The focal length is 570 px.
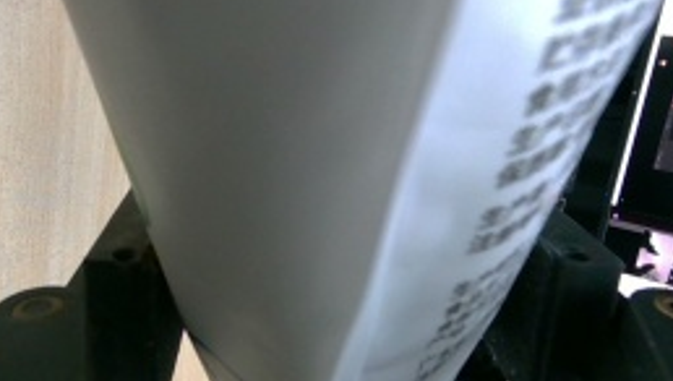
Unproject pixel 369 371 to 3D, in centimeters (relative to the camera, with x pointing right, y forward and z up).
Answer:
(0.4, 6.7, -2.1)

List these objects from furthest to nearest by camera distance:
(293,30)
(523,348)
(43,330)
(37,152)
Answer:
(37,152), (523,348), (43,330), (293,30)

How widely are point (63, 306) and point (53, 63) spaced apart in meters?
0.126

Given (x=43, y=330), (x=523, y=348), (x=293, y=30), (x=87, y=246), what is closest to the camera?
(x=293, y=30)

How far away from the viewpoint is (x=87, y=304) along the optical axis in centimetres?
7.3

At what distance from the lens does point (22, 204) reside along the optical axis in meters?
0.168

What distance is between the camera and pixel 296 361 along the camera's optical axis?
0.212 ft

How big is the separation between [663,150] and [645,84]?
0.168 meters

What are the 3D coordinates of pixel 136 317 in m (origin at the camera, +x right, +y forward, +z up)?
(-0.027, 0.075, -0.017)

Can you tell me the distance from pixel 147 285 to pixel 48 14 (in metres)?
0.125

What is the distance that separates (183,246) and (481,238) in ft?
0.103

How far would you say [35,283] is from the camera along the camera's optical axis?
17.9 centimetres

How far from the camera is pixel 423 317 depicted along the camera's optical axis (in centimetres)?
6.4

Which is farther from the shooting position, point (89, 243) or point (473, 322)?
point (89, 243)

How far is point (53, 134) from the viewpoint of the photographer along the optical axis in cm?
17.3

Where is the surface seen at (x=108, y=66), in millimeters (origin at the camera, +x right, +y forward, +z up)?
(-22, 51, 12)

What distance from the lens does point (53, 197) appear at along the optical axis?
0.585 ft

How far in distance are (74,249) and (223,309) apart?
149mm

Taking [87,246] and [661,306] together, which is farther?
[87,246]

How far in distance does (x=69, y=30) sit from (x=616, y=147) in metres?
1.587

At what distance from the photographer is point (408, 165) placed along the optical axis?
1.85 inches

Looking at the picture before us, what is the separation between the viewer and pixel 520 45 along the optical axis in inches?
1.67

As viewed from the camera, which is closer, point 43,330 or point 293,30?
point 293,30
